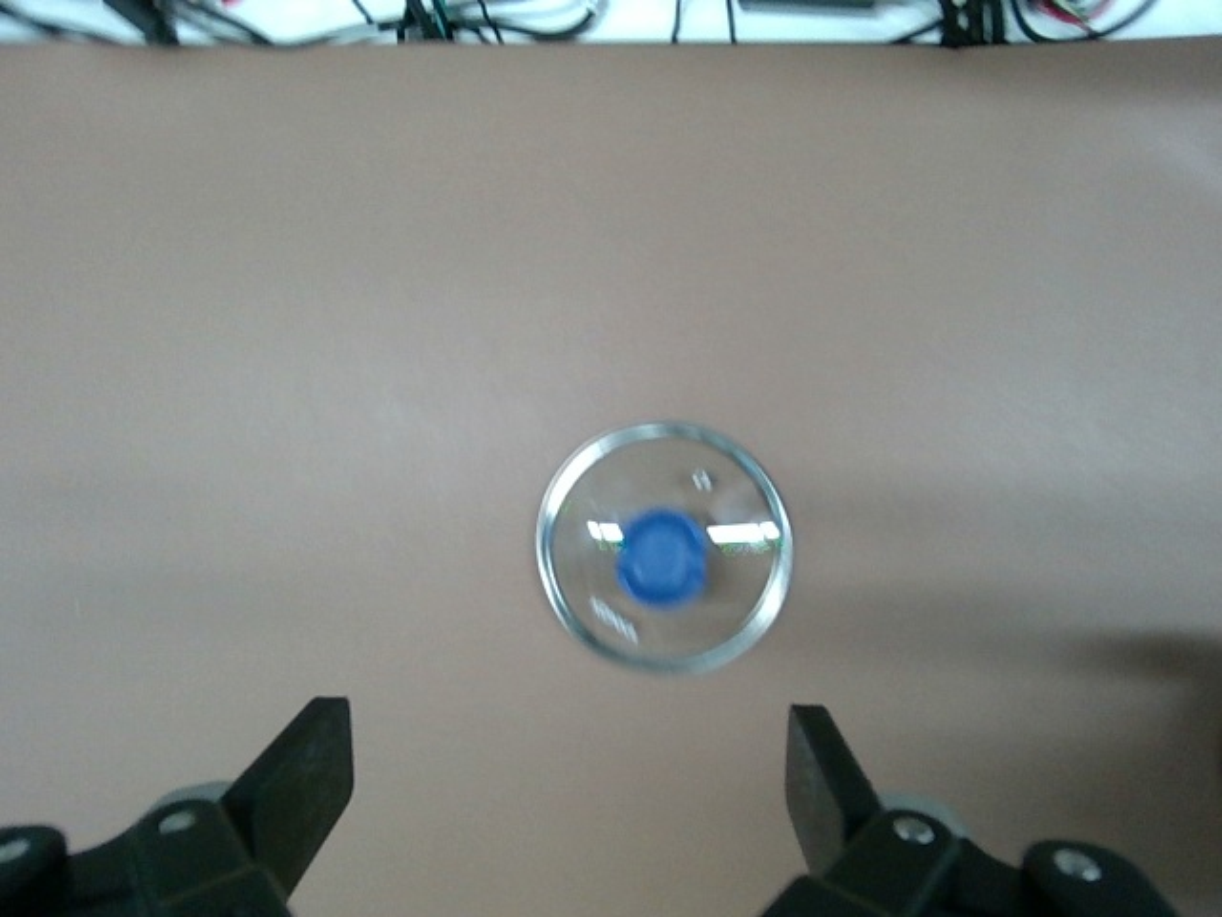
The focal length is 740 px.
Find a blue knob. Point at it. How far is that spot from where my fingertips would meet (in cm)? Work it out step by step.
Where the fingertips would meet: pixel (570, 746), depth ≈ 16.4 cm
Blue knob: pixel (659, 568), depth ≈ 45.5 cm
Ahead = object depth − fingertip depth = 45.5 − 16.4 = 29.1 cm
Right of the fingertips ≈ 3.7 cm
Down from the fingertips ≈ 0.0 cm
Straight-line distance = √(ahead² + right² + down²) = √(29.1² + 3.7² + 0.0²) = 29.3 cm
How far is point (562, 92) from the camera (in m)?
0.514
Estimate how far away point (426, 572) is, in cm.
52.3
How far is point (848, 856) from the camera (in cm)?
9.9
